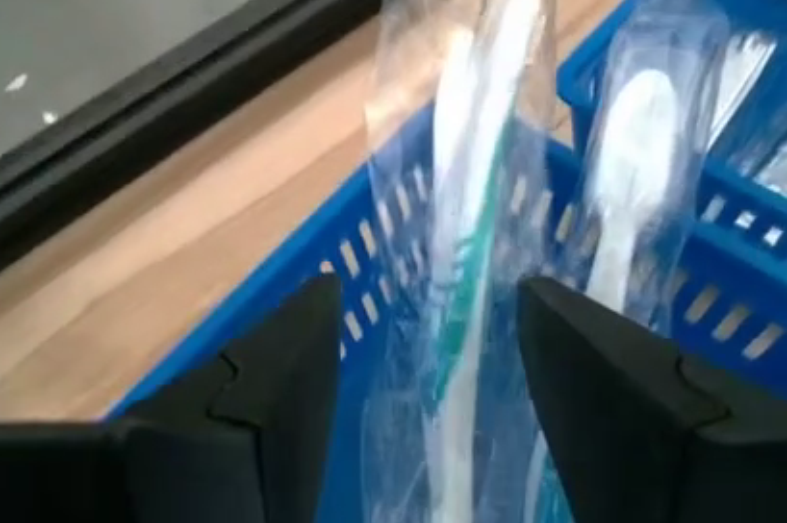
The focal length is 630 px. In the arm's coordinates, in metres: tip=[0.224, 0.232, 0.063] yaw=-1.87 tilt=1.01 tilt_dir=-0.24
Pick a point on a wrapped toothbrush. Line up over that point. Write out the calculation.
Wrapped toothbrush: at (478, 193)
Where the gripper would land: (436, 333)
Gap right in the image ≈ 0.010 m
Gap up in the image ≈ 0.027 m
Image right, in the arm's axes = (cos(yaw), sin(yaw)) = (cos(-1.87), sin(-1.87)) = (-0.295, -0.956)
Image up, in the arm's axes = (-sin(yaw), cos(yaw)) = (0.956, -0.295)
Move = gap right × image right + gap up × image up = 0.010 × (-0.295, -0.956) + 0.027 × (0.956, -0.295) = (0.023, -0.018) m
Target = tip + move = (0.224, 0.232) + (0.023, -0.018) = (0.247, 0.214) m
Length of the move = √(0.023² + (-0.018)²) = 0.029 m
Lined up to begin with (within 0.02 m)? 0.029 ≥ 0.02, so no
